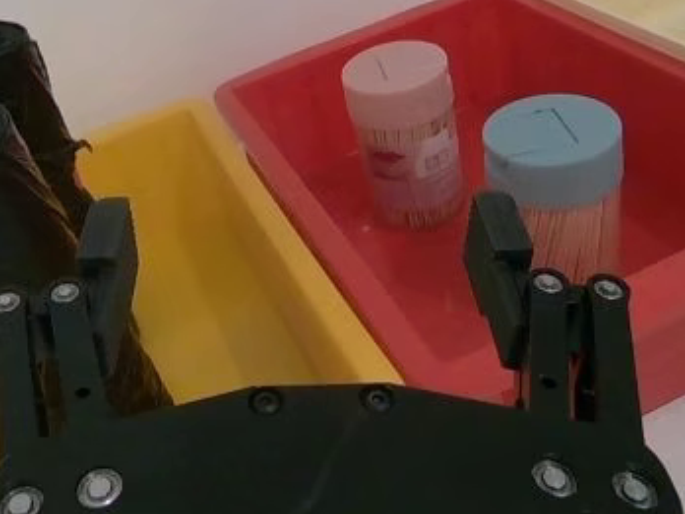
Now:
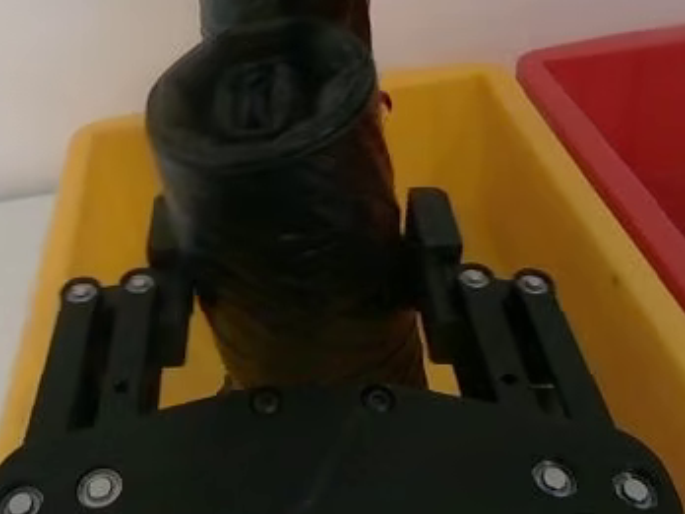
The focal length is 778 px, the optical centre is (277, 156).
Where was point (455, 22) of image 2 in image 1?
[171, 73]
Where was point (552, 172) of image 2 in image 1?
[231, 171]
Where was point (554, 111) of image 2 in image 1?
[236, 125]
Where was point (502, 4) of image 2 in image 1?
[204, 51]
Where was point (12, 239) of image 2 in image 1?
out of view
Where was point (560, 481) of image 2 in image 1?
on the gripper
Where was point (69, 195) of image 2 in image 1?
out of view
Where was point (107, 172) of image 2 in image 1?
out of view
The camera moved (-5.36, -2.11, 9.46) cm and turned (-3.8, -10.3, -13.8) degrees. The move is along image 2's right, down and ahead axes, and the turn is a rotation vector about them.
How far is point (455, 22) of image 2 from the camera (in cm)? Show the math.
In image 1: (171, 73)
Lens distortion: small
Corrected for the turn = (171, 73) rotated by (3.8, 10.3, 13.8) degrees = (339, 15)
Shift in x = 339 - 455 = -116 px
Pixels from centre = 339 - 277 = 62 px
Depth = (focal length * move right - pixels from centre * move ahead) / shift = (778 * (-5.36) - 62 * 9.46) / (-116) = (-4170.08 - 586.52) / (-116) = -4756.6 / (-116) = 41.0 cm
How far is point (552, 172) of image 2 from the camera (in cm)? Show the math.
In image 1: (231, 171)
Lens distortion: small
Corrected for the turn = (231, 171) rotated by (3.8, 10.3, 13.8) degrees = (374, 125)
Shift in x = 374 - 552 = -178 px
Pixels from centre = 374 - 277 = 97 px
Depth = (focal length * move right - pixels from centre * move ahead) / shift = (778 * (-5.36) - 97 * 9.46) / (-178) = (-4170.08 - 917.62) / (-178) = -5087.7 / (-178) = 28.6 cm
